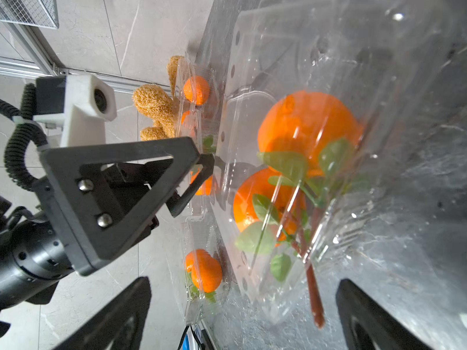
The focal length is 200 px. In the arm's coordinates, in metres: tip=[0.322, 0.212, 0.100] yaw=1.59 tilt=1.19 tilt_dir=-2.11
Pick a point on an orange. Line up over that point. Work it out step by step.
Orange: at (200, 89)
Spot straight below the gripper: (365, 260)
Error right in the image ≈ -0.327 m
Error up in the image ≈ 0.239 m
Image right, in the arm's axes = (cos(yaw), sin(yaw)) = (cos(1.59), sin(1.59)) = (-0.019, 1.000)
Image up, in the arm's axes = (-sin(yaw), cos(yaw)) = (-1.000, -0.019)
Move = error right × image right + error up × image up = -0.327 × (-0.019, 1.000) + 0.239 × (-1.000, -0.019) = (-0.233, -0.332) m
New position = tip + move = (0.322, 0.212) + (-0.233, -0.332) = (0.089, -0.120) m
Length of the move = √((-0.233)² + (-0.332)²) = 0.406 m
Lined up before moving (within 0.02 m)? 0.406 ≥ 0.02, so no
